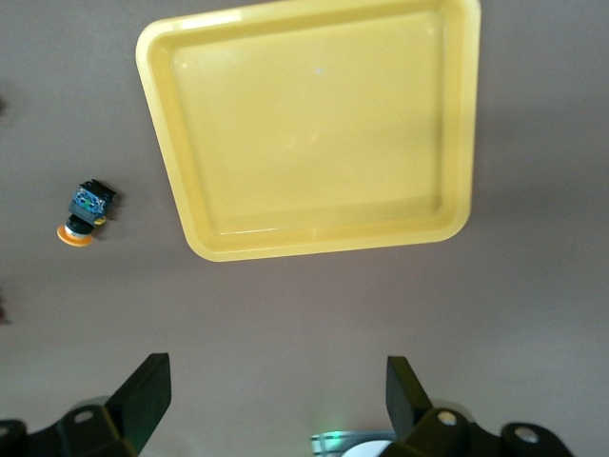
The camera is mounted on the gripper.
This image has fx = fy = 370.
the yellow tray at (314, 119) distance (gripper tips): 30.3 centimeters
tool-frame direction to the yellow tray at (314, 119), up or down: up
